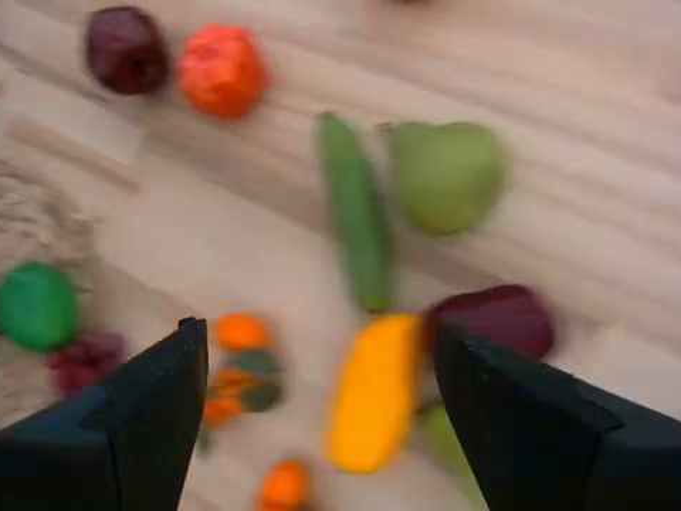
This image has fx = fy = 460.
Operator: In the horizontal range covered by the dark red fruit at x=126, y=56 and the cucumber, is the cucumber at the left or right end?
Robot: right
Operator: Someone meant to say 'the left one' of the cucumber and the dark red fruit at x=126, y=56, as the camera sees them, but said 'the right one' by mistake. Which did they intend, the cucumber or the dark red fruit at x=126, y=56?
Robot: the dark red fruit
Operator: Pushing the green pear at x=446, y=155 from its right side in the image, would it travel toward the middle or the edge of the photo?
Robot: the middle
Operator: Suppose you tipped the photo onto its side so its top edge faced right. Which of the green pear or the dark red fruit at x=126, y=56 would sit nearer the left edge?
Robot: the green pear
Operator: If the photo were rotated 90 degrees clockwise, which would be further left: the yellow squash or the cucumber?
Robot: the yellow squash
